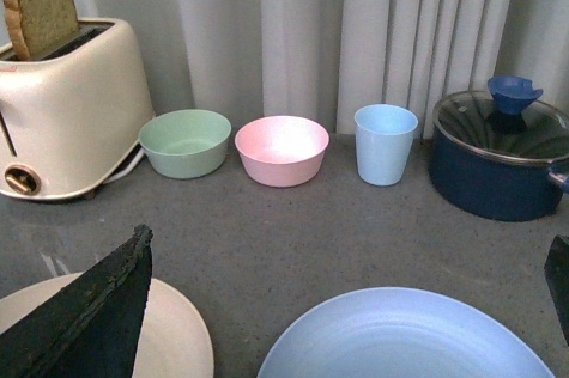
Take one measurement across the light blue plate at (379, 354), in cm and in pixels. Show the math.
Real size ≈ 20.1 cm
Opposite edges: (268, 355), (534, 355)
Size in the image = 534 - 268 = 266 px
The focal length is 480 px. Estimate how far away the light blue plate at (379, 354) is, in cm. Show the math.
Distance = focal length * real size / size in the image = 480 * 20.1 / 266 = 36.3 cm
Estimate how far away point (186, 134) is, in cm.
65.9
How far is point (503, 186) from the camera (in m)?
0.503
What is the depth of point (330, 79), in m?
0.682
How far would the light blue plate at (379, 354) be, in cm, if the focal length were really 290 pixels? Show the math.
Distance = focal length * real size / size in the image = 290 * 20.1 / 266 = 21.9 cm
